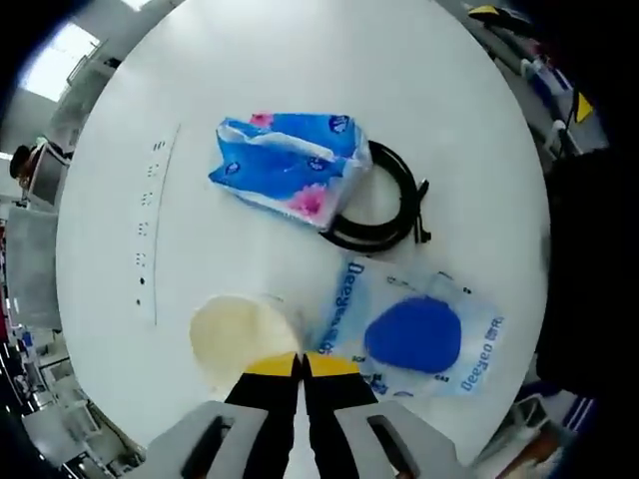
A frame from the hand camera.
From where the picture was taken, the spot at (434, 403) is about 18.0 cm away.
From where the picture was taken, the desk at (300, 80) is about 20.8 cm away.
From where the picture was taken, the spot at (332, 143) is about 16.3 cm away.
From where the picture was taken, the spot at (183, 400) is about 23.5 cm away.
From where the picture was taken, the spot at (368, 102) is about 19.5 cm away.
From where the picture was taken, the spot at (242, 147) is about 16.9 cm away.
